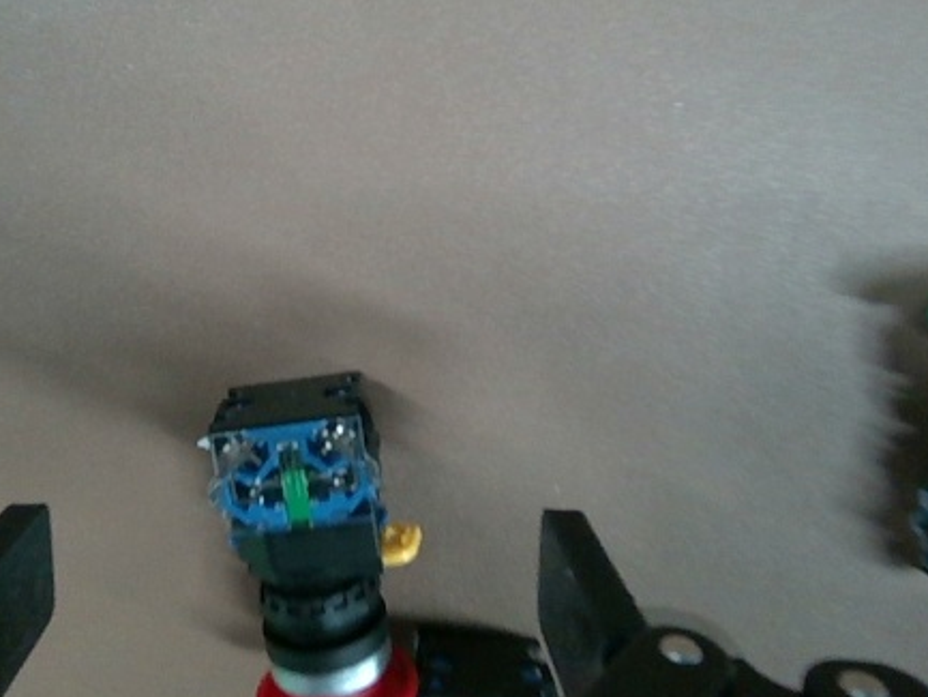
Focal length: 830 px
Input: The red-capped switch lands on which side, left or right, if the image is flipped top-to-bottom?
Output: Left
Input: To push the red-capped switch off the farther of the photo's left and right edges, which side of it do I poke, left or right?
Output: Left
